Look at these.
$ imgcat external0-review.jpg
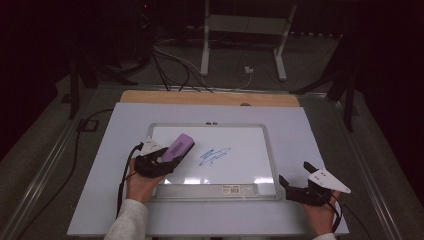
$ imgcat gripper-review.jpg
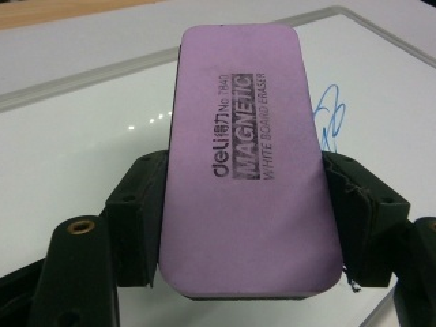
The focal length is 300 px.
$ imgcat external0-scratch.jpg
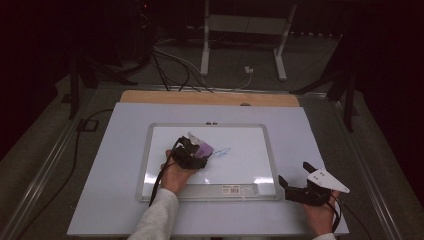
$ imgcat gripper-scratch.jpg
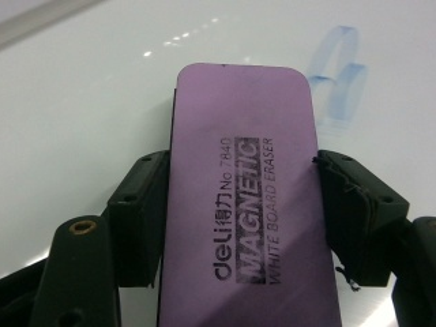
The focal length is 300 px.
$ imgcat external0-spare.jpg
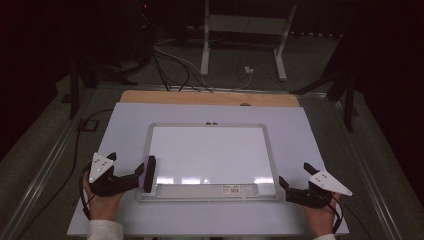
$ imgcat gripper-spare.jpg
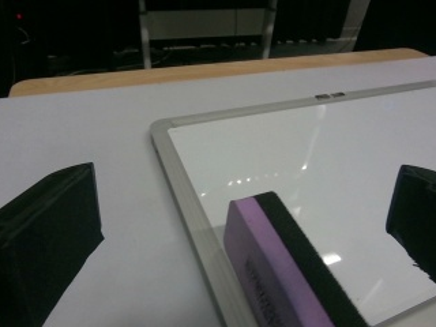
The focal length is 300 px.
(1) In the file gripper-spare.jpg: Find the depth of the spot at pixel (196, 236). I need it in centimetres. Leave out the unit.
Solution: 21.1
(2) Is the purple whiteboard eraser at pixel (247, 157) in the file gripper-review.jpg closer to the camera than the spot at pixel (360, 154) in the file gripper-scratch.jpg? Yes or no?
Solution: Yes.
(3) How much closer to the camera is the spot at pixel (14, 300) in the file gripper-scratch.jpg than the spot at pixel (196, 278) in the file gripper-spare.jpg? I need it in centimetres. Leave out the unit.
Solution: 13.4
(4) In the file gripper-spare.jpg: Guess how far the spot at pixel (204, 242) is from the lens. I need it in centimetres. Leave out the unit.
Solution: 20.7
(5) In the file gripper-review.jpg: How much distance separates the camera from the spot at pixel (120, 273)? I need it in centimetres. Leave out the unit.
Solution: 7.1
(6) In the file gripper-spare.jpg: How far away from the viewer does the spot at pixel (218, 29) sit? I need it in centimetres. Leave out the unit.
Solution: 170.1
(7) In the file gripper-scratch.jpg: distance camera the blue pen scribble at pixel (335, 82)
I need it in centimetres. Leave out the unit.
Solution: 14.8
